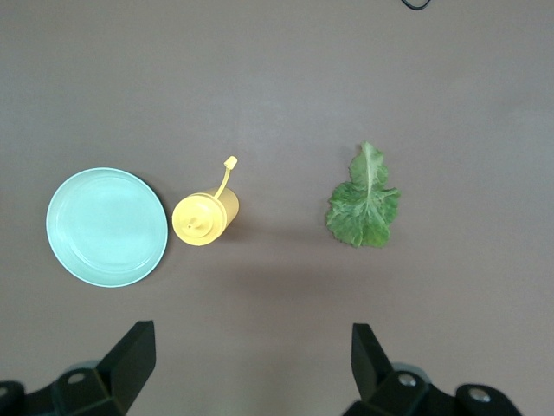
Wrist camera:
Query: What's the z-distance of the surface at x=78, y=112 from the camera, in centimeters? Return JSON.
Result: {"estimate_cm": 54.3}
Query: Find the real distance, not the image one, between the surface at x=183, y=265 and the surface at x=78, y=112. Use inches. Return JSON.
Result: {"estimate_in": 12.0}
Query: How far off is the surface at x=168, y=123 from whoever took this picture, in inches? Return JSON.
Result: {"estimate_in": 21.5}
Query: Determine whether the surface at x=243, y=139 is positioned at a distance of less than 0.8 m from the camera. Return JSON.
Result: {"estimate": true}
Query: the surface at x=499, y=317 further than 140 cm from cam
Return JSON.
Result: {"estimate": false}
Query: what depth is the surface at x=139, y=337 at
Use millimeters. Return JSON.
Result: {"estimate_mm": 133}
